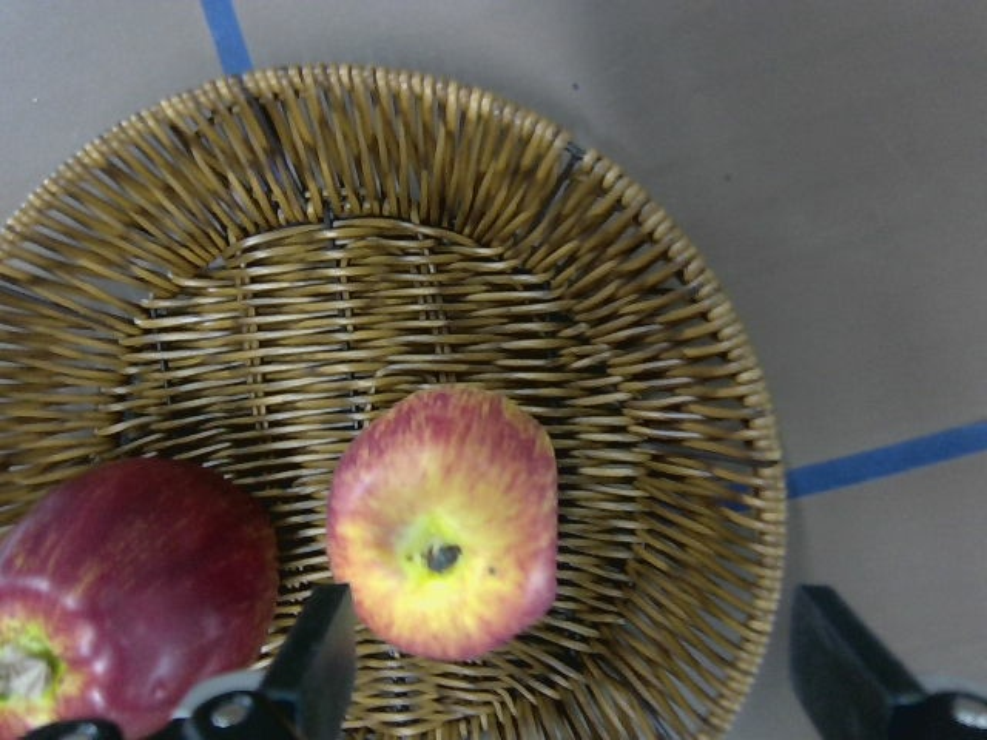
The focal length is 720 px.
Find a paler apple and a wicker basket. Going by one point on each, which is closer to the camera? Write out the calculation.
Paler apple: at (443, 497), depth ~ 17.5 cm
Wicker basket: at (286, 250), depth ~ 23.4 cm
Compare the depths: 17.5 < 23.4
Closer to the camera: paler apple
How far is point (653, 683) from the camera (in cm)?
24.0
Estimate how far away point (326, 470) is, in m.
0.248
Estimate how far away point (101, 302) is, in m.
0.236
